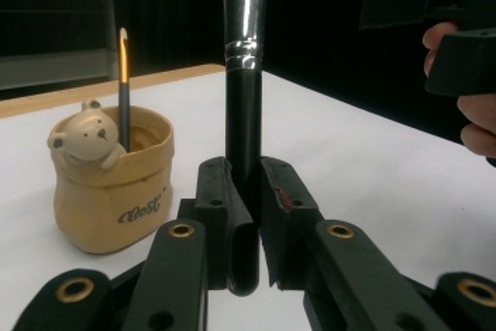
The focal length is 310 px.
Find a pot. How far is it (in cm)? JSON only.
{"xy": [112, 204], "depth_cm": 18.6}
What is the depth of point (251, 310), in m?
0.190
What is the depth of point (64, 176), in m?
0.181
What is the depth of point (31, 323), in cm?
4.9
